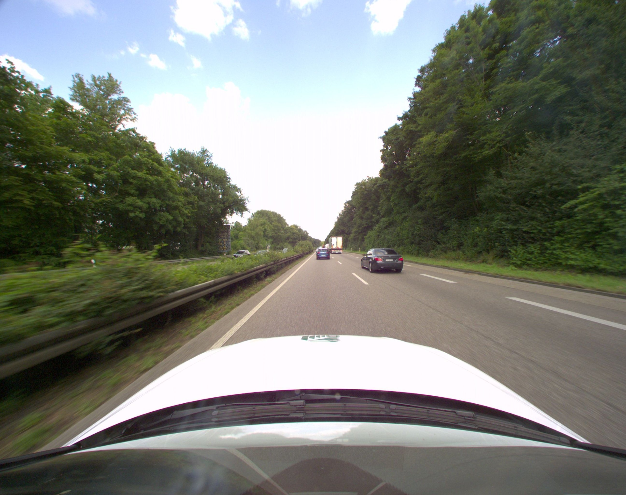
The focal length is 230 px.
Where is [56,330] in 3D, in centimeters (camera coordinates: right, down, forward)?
(-265, 85, 238)

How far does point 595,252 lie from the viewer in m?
9.81

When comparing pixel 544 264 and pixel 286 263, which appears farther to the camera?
pixel 286 263

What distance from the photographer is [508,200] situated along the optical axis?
14024mm

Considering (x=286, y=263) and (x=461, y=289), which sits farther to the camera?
(x=286, y=263)

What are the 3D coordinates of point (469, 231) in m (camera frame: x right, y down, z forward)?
(12.13, -1.14, 18.71)

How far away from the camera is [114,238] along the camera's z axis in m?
22.7

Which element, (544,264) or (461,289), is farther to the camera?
(544,264)

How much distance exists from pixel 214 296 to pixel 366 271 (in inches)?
380

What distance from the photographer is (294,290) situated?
8239mm

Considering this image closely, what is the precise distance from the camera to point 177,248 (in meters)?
34.4

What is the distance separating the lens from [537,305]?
5.78m

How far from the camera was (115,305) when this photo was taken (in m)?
2.96

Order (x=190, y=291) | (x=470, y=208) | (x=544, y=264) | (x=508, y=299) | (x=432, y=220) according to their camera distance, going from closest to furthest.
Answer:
1. (x=190, y=291)
2. (x=508, y=299)
3. (x=544, y=264)
4. (x=470, y=208)
5. (x=432, y=220)

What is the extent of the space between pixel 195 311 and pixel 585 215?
15.0 m

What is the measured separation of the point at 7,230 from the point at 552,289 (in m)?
29.7

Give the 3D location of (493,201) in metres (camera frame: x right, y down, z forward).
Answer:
(12.27, -3.08, 16.34)

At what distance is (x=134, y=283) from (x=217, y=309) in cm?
271

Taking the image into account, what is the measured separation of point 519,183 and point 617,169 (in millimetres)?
3650

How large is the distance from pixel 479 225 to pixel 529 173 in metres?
6.41

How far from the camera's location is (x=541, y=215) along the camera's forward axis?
12169mm

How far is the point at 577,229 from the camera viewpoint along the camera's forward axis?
33.7ft

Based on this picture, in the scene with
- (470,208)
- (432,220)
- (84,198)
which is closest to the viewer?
(84,198)
